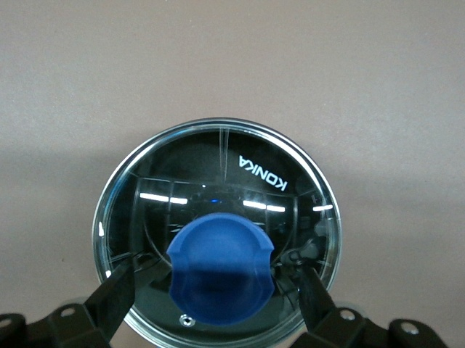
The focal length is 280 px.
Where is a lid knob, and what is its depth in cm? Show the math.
Pixel: (221, 269)
Opposite edges: (220, 212), (220, 325)
Size in pixels = 325 − 212 = 113 px
Real size ≈ 5.9 cm
Depth = focal length × real size / size in pixels = 280 × 5.9 / 113 = 14.6 cm
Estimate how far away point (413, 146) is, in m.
0.283
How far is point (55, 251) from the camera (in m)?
0.274
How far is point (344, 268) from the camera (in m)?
0.292
